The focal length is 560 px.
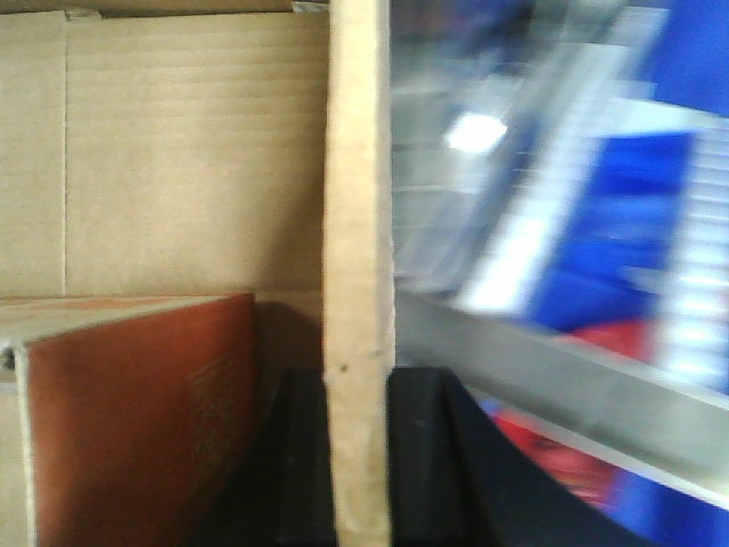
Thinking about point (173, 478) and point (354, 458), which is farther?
point (173, 478)

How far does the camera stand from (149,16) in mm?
276

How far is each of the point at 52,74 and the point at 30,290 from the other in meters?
0.10

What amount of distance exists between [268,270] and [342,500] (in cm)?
18.7

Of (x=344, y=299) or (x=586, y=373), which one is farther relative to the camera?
(x=586, y=373)

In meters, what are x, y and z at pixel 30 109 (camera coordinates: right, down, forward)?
(-0.162, -0.070, 0.275)

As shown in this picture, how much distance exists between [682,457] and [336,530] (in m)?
0.35

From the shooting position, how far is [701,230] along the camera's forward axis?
497mm

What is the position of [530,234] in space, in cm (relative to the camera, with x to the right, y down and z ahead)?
(13.9, -1.7, 47.4)

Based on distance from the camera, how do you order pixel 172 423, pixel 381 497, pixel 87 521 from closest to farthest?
pixel 381 497
pixel 87 521
pixel 172 423

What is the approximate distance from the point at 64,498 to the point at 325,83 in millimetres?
209

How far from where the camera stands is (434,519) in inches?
2.93

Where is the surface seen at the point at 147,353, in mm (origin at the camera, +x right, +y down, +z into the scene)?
(-51, 24, 134)

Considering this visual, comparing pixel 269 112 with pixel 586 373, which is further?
pixel 586 373

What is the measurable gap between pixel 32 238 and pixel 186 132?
0.09m

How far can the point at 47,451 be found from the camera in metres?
0.10

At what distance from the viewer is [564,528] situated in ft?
0.21

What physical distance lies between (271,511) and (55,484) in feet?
0.18

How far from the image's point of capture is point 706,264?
47.1 centimetres

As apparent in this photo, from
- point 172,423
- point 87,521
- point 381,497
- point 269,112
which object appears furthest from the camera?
point 269,112

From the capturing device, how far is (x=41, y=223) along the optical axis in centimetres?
27.1

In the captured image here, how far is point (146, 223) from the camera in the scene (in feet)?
0.88

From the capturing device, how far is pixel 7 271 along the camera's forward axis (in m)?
0.27
